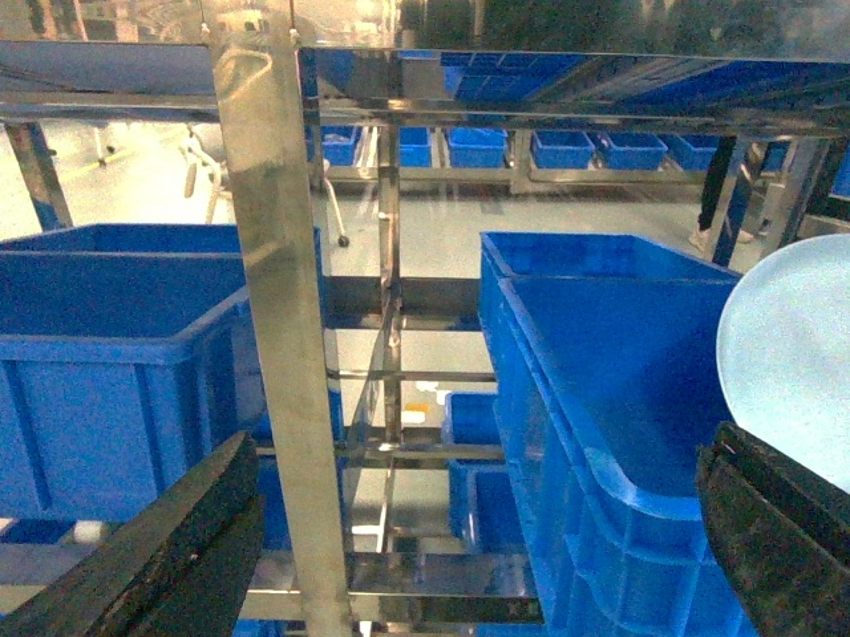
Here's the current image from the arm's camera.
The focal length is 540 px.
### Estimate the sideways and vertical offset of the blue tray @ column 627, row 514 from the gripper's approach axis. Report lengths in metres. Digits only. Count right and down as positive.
(+0.079, +0.126)

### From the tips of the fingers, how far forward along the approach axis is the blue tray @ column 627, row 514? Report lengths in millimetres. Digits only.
92

